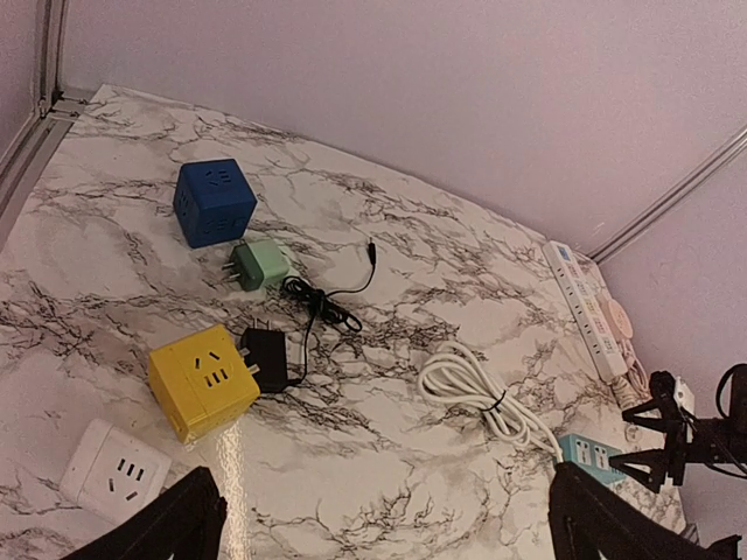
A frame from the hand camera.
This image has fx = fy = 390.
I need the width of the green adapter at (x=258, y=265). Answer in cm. I'd put it at 5.2 cm.
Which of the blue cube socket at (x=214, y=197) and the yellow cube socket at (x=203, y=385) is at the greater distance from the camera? Probably the blue cube socket.
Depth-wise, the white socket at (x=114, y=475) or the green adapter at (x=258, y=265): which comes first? Pretty sure it's the white socket.
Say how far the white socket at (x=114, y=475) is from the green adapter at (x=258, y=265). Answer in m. My estimate is 0.221 m.
